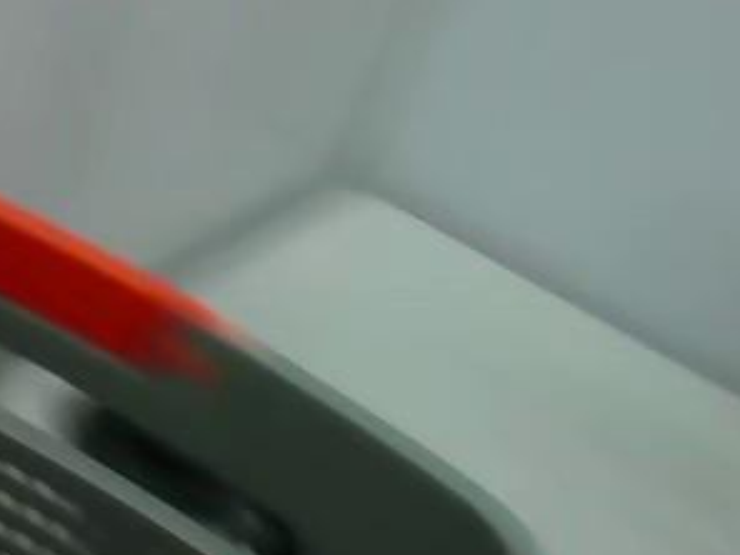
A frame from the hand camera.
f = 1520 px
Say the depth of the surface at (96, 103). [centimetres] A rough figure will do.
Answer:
Looks like 64 cm.
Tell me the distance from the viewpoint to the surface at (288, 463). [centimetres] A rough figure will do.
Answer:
The camera is 40 cm from the surface at (288, 463).
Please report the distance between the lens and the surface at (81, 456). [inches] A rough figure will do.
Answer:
17 in or so.
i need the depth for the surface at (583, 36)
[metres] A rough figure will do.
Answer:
Somewhere near 0.89 m.
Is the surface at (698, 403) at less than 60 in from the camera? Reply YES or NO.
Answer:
YES.
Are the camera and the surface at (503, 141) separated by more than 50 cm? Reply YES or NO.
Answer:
YES.
